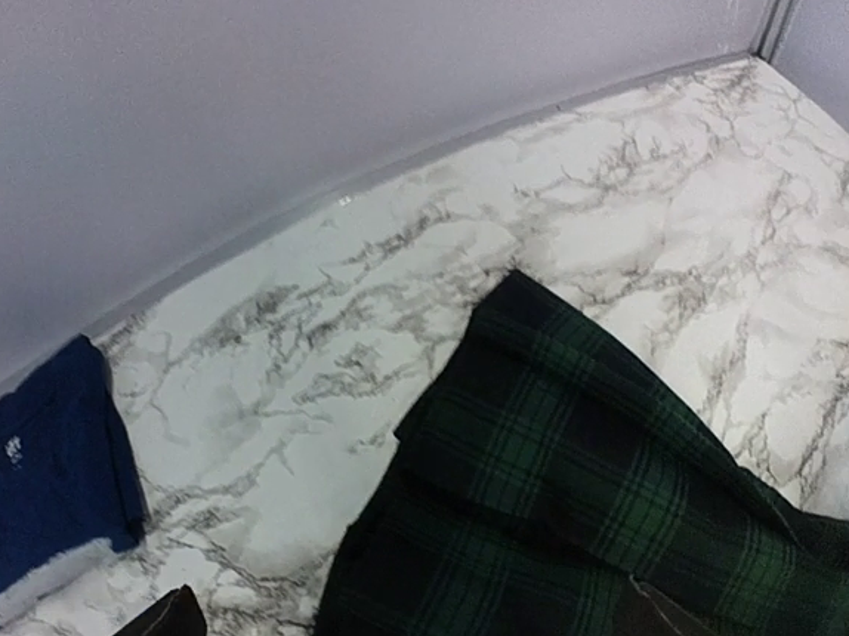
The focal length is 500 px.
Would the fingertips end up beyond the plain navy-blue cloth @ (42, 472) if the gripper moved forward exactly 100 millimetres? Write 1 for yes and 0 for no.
0
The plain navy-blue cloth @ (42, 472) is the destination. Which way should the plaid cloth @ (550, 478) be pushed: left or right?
left
